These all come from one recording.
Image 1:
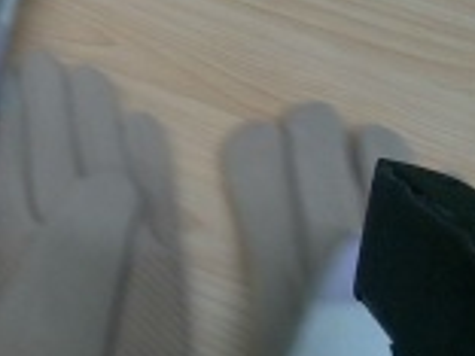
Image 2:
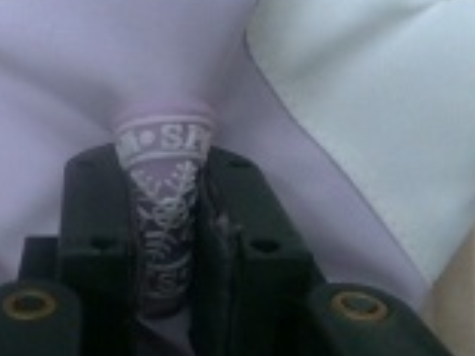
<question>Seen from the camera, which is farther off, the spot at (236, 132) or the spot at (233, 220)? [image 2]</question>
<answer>The spot at (236, 132).</answer>
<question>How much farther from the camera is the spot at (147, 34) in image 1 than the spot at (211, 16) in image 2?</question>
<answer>7.4 inches.</answer>
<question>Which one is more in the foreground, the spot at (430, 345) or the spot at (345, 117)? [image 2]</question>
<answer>The spot at (430, 345).</answer>
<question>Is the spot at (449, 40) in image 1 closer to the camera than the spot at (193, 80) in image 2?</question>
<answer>No.</answer>
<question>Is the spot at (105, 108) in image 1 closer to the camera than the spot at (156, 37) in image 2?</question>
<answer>No.</answer>
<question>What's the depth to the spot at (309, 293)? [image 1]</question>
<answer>9.0 inches.</answer>
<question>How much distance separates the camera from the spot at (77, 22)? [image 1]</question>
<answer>11.1 inches.</answer>
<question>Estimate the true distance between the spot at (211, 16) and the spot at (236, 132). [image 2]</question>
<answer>1.0 inches.</answer>
